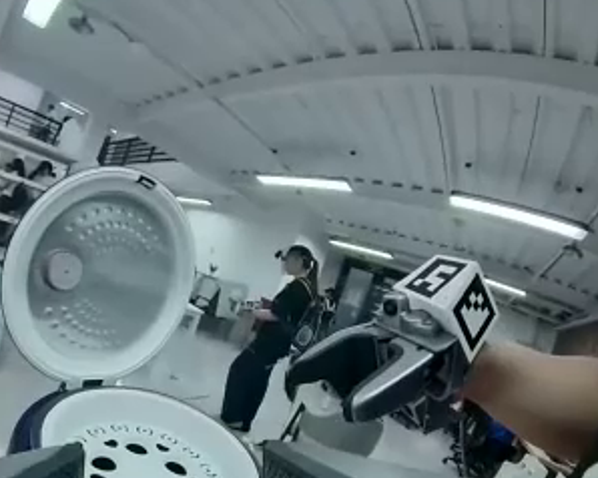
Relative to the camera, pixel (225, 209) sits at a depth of 5.1 m.
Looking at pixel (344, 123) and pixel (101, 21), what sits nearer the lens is pixel (101, 21).
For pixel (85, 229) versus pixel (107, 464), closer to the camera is pixel (107, 464).
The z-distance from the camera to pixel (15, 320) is 0.2 m.
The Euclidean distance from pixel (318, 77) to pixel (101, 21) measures 1.7 m.
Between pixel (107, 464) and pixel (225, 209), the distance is 5.0 m.
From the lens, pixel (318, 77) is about 2.4 m away.
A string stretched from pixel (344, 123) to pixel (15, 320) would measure 3.3 m.
